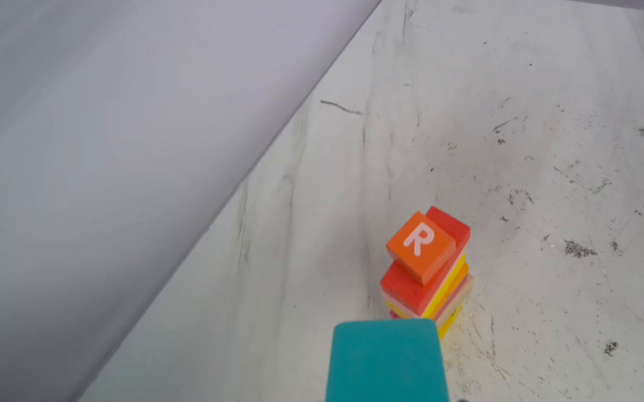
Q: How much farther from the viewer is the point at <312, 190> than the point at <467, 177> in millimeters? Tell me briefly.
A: 64 millimeters behind.
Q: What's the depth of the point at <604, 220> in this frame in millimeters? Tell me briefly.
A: About 310 millimeters.
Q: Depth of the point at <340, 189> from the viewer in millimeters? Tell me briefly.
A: It's 438 millimeters away.
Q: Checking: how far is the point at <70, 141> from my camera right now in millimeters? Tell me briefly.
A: The camera is 369 millimeters from the point at <70, 141>.
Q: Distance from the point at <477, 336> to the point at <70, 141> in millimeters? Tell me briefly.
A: The distance is about 388 millimeters.
